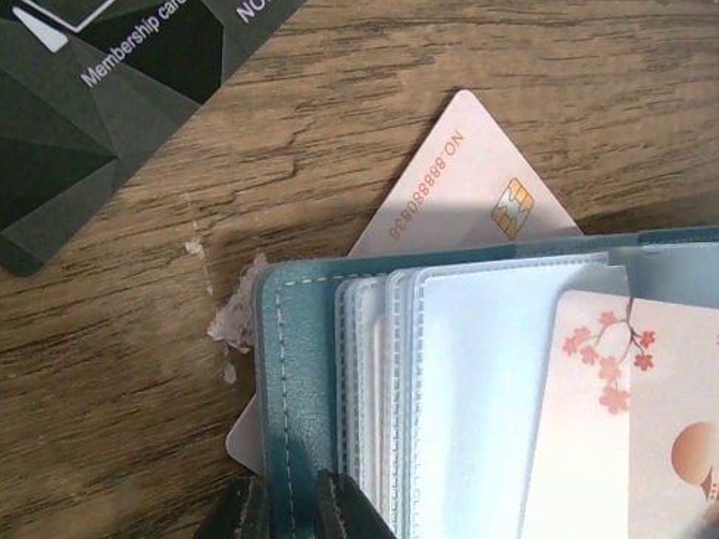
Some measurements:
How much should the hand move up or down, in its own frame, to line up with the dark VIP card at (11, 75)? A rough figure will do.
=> Up 66 millimetres
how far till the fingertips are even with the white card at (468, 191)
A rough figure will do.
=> 45 millimetres
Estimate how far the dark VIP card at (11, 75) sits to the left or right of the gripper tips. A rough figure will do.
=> Left 40 millimetres
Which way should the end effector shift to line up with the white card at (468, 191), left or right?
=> Right
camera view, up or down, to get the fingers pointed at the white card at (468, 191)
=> Up
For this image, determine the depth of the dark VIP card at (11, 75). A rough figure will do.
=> 81 millimetres
